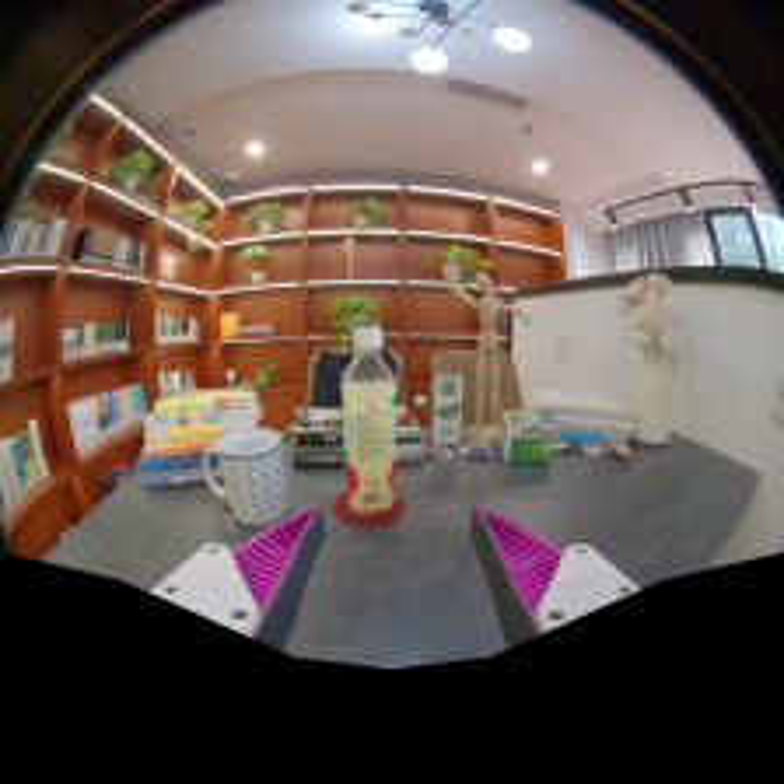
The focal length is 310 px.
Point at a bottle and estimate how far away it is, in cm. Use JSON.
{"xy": [369, 386], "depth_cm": 32.2}
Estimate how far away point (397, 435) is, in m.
0.53
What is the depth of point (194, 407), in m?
0.45
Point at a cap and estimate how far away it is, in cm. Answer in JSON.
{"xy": [362, 337], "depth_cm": 32.7}
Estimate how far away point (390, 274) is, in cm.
245.9
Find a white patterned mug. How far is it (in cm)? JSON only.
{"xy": [250, 463], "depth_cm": 29.3}
